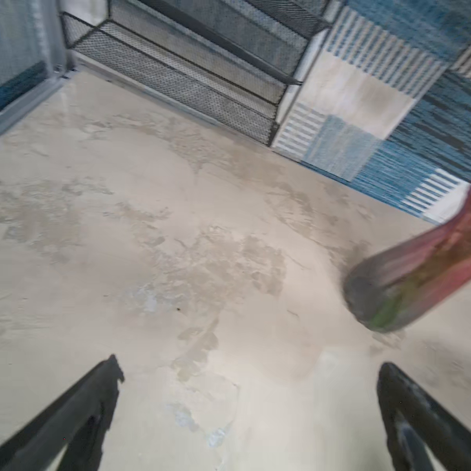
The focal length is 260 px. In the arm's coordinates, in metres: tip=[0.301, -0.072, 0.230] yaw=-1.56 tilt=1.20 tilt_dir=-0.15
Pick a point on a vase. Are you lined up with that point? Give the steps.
Vase: pixel (400, 282)
Going straight down, the gripper lands at: (166, 433)
Offset right in the image ≈ 0.253 m
Offset up in the image ≈ 0.146 m
Image right, in the arm's axes = (cos(yaw), sin(yaw)) = (cos(-1.56), sin(-1.56)) = (0.011, -1.000)
Image up, in the arm's axes = (-sin(yaw), cos(yaw)) = (1.000, 0.011)
Move = offset right × image right + offset up × image up = 0.253 × (0.011, -1.000) + 0.146 × (1.000, 0.011) = (0.149, -0.251) m
Goal = tip + move = (0.301, -0.072) + (0.149, -0.251) = (0.450, -0.323) m
Length of the move = √(0.149² + (-0.251)²) = 0.292 m
Lined up (within 0.02 m)? 0.292 ≥ 0.02, so no
